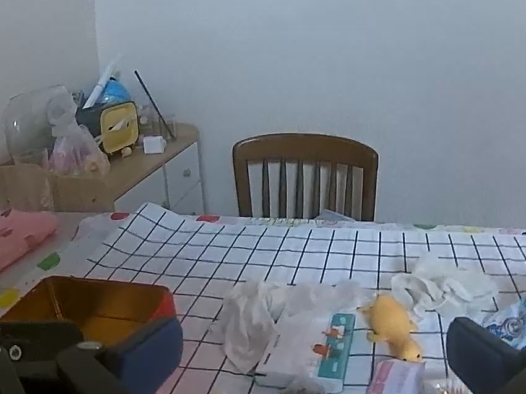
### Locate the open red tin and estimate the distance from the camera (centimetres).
(x=163, y=303), 46 cm

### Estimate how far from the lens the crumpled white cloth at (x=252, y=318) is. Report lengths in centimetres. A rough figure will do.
Roughly 50 cm.

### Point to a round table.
I'd need a view that shows the round table, and this one doesn't.

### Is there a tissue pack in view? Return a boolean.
True

